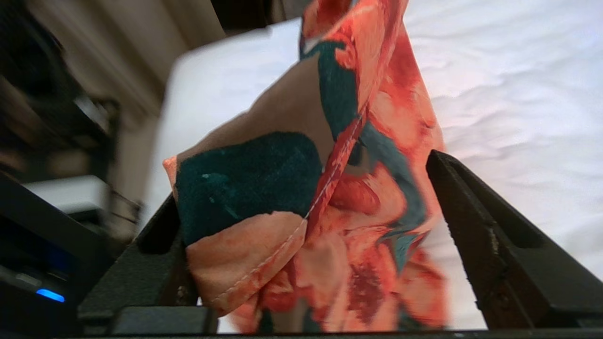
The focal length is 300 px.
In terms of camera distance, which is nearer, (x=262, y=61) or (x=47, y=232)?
(x=47, y=232)

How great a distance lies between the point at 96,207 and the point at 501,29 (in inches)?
29.74

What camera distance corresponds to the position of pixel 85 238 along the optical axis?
42.4 centimetres

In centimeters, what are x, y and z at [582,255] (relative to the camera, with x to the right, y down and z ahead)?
(30.1, 9.3, 32.1)

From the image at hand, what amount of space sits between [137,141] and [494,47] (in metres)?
1.686

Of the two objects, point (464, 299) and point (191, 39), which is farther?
point (191, 39)

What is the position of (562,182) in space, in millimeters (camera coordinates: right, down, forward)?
(319, 16, 365)

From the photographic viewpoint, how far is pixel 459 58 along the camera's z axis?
514mm

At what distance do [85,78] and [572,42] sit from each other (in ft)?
5.251

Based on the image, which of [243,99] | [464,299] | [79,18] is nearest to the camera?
[464,299]

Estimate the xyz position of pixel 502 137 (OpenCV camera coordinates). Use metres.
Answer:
(0.280, -0.045, 0.418)

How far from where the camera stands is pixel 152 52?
131.8 centimetres

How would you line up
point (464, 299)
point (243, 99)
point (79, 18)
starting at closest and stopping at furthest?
1. point (464, 299)
2. point (243, 99)
3. point (79, 18)

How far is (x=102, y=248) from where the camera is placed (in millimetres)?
463

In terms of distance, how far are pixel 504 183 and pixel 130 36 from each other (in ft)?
4.611

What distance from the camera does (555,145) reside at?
15.46 inches

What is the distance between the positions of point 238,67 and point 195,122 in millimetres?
156

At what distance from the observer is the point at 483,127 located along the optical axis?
1.428 feet

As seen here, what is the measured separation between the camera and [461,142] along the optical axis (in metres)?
0.433

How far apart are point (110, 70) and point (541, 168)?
5.079ft

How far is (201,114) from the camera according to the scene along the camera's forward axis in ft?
2.005

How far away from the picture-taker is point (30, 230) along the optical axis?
0.340 meters

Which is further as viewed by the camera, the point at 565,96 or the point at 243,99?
the point at 243,99
